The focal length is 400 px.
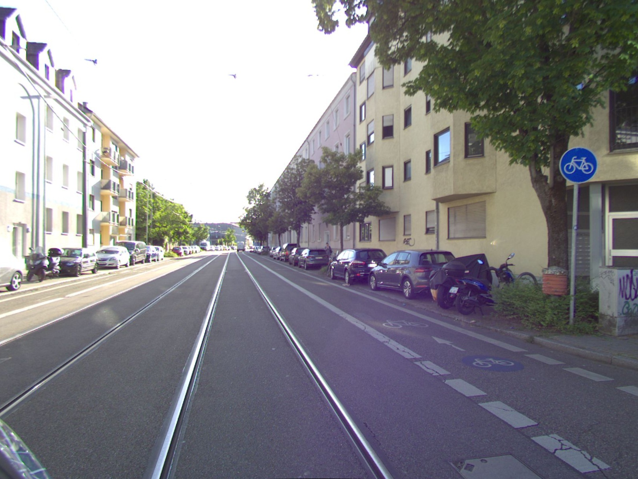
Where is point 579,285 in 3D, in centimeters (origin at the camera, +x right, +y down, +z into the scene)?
(484, 83, 736)

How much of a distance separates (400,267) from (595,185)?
17.7ft

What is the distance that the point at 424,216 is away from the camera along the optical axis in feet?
60.3

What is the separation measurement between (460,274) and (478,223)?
21.7 feet

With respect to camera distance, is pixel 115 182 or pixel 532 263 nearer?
pixel 532 263

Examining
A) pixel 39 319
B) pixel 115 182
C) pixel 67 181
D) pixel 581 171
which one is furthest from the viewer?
pixel 115 182

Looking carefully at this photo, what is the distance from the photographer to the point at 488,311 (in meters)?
9.40

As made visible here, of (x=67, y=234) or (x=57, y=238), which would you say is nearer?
(x=57, y=238)

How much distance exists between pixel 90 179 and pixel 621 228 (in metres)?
35.0

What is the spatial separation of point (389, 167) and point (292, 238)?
37.8 meters

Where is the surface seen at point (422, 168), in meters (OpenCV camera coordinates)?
(4.85, -3.23, 18.56)

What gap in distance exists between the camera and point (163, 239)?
2484 inches

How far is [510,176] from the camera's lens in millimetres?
12746

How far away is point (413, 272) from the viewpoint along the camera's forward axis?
11.5 m

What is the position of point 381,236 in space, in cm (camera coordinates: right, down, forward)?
(374, -14, 2367)

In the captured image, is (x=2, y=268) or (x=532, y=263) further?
(x=2, y=268)

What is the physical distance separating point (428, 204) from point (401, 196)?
9.97 feet

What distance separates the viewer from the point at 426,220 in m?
18.3

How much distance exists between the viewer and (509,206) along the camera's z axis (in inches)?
500

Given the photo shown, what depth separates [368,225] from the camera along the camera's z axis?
85.9ft

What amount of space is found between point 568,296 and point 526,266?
5.62 metres

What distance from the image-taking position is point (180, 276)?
21272 millimetres

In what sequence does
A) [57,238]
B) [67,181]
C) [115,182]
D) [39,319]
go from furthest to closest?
[115,182] → [67,181] → [57,238] → [39,319]
